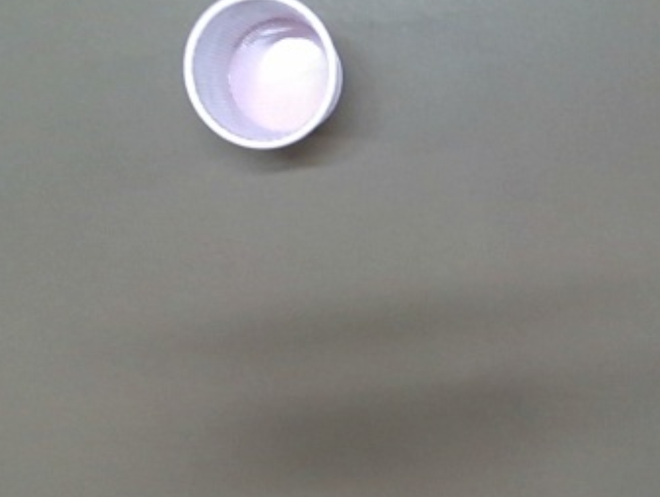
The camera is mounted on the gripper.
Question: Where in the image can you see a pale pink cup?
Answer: [261, 71]

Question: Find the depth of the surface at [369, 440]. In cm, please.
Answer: Estimated at 59.2 cm.

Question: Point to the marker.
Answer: There isn't a marker in this view.

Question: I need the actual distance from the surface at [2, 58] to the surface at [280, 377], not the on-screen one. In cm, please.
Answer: That's roughly 30.5 cm.

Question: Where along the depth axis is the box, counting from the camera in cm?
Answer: I can't tell, because I don't see any box.

